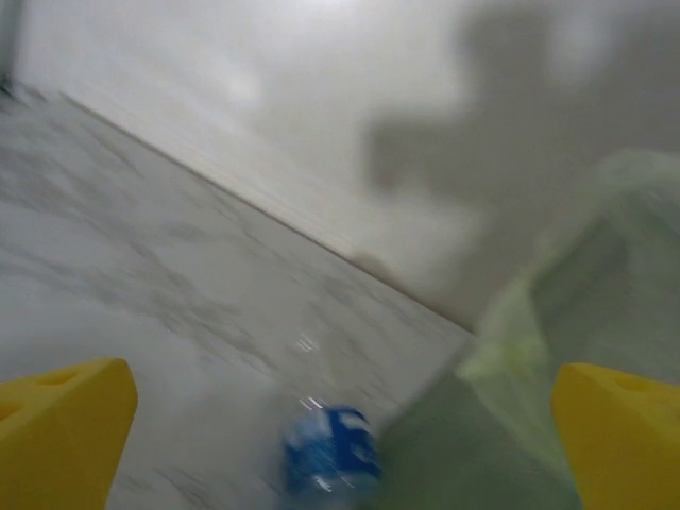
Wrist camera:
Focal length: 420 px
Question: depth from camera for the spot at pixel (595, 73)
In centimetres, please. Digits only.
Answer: 41.4

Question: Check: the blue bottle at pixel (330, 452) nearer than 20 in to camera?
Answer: yes

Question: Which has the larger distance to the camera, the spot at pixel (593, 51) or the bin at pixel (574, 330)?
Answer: spot at pixel (593, 51)

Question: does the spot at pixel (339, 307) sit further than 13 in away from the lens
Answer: yes

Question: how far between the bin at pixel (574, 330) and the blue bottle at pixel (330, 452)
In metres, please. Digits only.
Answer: 0.163

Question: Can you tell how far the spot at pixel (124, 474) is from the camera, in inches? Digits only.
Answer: 9.7

